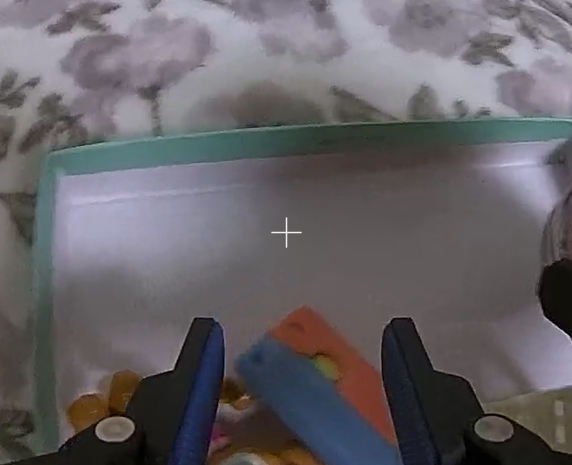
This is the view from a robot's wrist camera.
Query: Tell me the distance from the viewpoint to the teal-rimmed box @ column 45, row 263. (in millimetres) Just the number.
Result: 156
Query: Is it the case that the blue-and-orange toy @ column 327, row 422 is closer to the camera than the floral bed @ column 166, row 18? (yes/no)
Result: yes
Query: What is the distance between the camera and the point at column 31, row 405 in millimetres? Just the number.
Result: 161
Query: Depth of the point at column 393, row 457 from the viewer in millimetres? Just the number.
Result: 135
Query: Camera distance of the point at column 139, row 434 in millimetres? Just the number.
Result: 75
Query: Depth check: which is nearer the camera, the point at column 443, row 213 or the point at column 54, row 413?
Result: point at column 54, row 413
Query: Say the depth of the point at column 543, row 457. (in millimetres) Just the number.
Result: 68
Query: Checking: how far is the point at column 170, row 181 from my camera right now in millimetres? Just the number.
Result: 193
